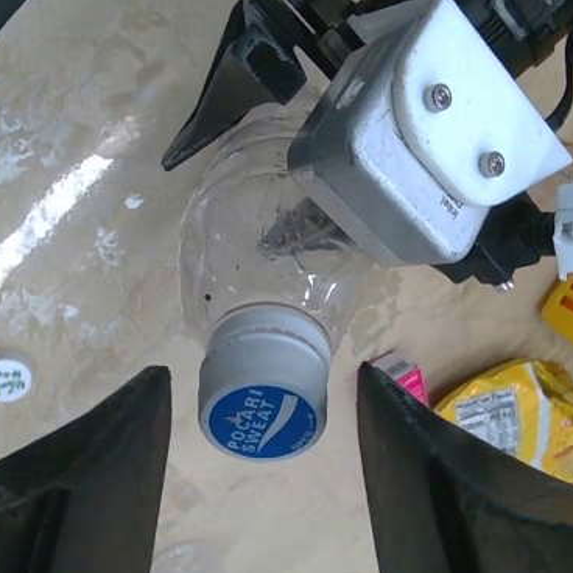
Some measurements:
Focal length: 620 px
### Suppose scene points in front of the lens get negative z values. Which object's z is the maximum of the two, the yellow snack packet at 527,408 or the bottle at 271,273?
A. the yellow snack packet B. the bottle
B.

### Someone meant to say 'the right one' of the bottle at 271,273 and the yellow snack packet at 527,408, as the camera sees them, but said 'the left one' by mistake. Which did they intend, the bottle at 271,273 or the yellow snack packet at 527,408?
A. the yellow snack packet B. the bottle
A.

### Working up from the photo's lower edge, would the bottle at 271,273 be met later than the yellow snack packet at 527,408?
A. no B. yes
B.

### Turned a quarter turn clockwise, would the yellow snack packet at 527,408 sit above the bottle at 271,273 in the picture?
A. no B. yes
A.

